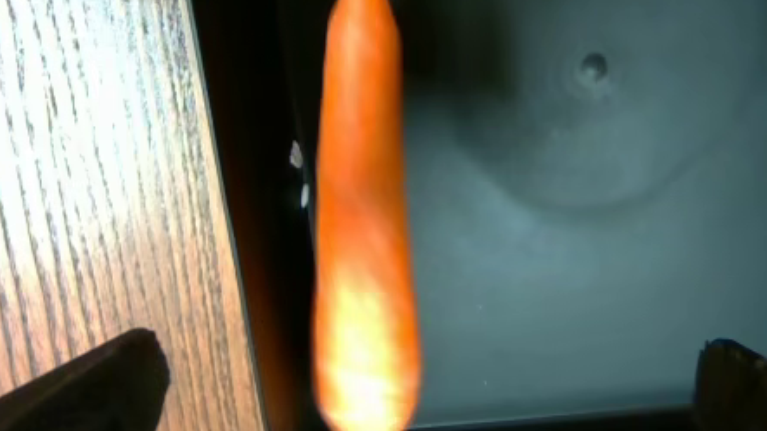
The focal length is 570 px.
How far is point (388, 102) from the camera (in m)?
0.13
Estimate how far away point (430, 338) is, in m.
0.18
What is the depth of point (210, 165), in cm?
15.9
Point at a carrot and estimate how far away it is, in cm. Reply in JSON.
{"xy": [364, 324], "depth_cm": 14.3}
